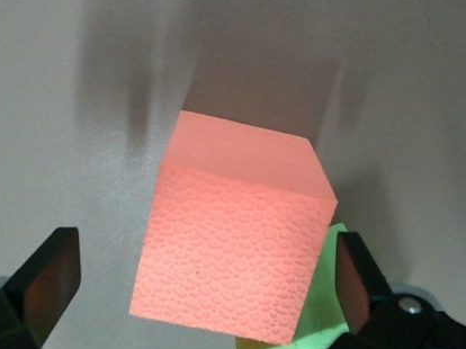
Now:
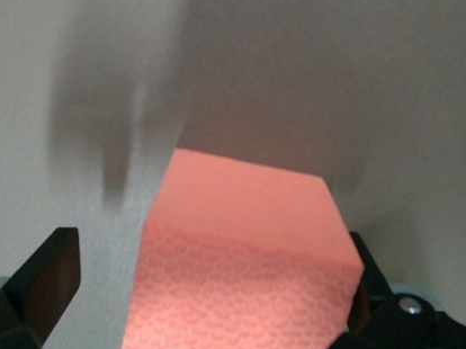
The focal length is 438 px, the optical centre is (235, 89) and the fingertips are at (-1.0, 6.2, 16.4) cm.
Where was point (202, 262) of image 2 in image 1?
[207, 195]
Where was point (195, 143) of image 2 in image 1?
[197, 106]
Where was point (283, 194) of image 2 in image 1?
[272, 147]
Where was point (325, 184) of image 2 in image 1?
[310, 143]
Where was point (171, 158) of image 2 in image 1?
[178, 117]
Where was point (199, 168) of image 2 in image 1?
[202, 125]
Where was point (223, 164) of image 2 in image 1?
[222, 123]
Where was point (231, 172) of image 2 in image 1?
[229, 129]
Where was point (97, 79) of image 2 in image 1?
[117, 43]
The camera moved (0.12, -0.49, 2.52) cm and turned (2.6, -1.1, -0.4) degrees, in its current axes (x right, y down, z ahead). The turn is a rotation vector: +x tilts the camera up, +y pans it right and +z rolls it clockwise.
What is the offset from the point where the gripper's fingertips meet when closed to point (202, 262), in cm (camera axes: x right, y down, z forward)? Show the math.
Match in image 1: (207, 195)
Lens distortion: small
With the camera's turn undone = (207, 195) rotated by (-2.6, 1.1, 0.4) degrees = (214, 216)
Parallax in y = 216 - 262 = -46 px
Pixels from centre = 216 - 89 = 127 px
Depth = (focal length × move down - pixels from centre × move ahead) / parallax = (438 × (-0.49) - 127 × 2.52) / (-46) = (-214.62 - 320.04) / (-46) = -534.66 / (-46) = 11.6 cm
Right of the camera = (x - centre x) × depth / focal length = (202 - 235) × 11.6 / 438 = -0.9 cm
Down from the camera = (y - centre y) × depth / focal length = (262 - 89) × 11.6 / 438 = 4.6 cm
Offset = (right, down, depth) - fingertips = (-0.9, 4.6, 11.6) - (-1.0, 6.2, 16.4) = (0.1, -1.6, -4.8) cm
Between the fingers? no
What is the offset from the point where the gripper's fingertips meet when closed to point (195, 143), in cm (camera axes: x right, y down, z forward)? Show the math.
Match in image 1: (197, 106)
Lens distortion: small
With the camera's turn undone = (197, 106) rotated by (-2.6, 1.1, 0.4) degrees = (205, 126)
Parallax in y = 126 - 143 = -17 px
Pixels from centre = 126 - 89 = 37 px
Depth = (focal length × move down - pixels from centre × move ahead) / parallax = (438 × (-0.49) - 37 × 2.52) / (-17) = (-214.62 - 93.24) / (-17) = -307.86 / (-17) = 18.1 cm
Right of the camera = (x - centre x) × depth / focal length = (195 - 235) × 18.1 / 438 = -1.7 cm
Down from the camera = (y - centre y) × depth / focal length = (143 - 89) × 18.1 / 438 = 2.2 cm
Offset = (right, down, depth) - fingertips = (-1.7, 2.2, 18.1) - (-1.0, 6.2, 16.4) = (-0.7, -4.0, 1.7) cm
Between the fingers? no
